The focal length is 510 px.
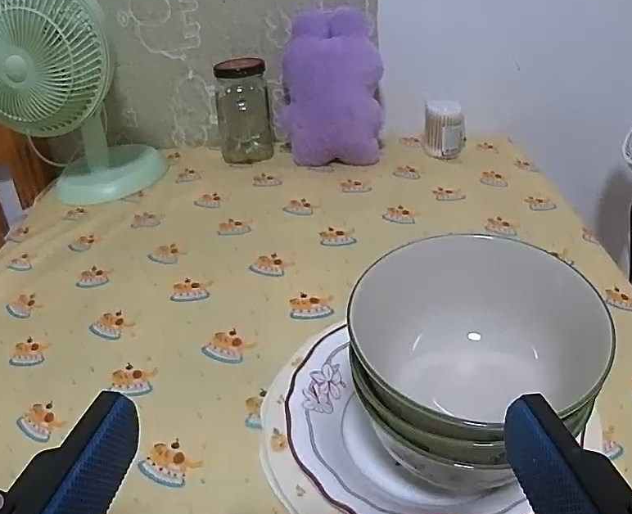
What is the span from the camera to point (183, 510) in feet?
0.904

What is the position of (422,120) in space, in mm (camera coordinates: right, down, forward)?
(168, -215, 763)

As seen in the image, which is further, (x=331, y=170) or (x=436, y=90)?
(x=436, y=90)

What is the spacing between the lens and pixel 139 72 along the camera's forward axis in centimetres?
71.1

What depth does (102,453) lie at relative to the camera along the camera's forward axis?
0.090 metres

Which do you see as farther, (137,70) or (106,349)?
(137,70)

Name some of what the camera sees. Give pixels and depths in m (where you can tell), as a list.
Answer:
- glass jar [245, 114]
- small swab pot [446, 128]: 0.670 m
- yellow-clothed table [176, 322]: 0.425 m
- purple plush toy [331, 93]: 0.637 m
- green desk fan [37, 69]: 0.482 m

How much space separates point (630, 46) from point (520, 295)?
2.320 ft

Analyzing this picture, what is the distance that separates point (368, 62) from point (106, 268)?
0.421 m

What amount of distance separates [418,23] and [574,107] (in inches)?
12.05

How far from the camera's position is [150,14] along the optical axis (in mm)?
663

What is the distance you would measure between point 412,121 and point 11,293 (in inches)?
24.18

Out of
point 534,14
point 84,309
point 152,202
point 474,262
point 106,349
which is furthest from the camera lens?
point 534,14

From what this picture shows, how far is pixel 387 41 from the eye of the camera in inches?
27.44

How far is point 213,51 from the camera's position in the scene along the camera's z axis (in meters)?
0.701

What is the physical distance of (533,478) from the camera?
0.092 m

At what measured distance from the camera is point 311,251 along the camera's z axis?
508 mm

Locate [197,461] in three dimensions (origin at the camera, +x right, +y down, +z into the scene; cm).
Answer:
(-7.8, 13.4, 30.7)
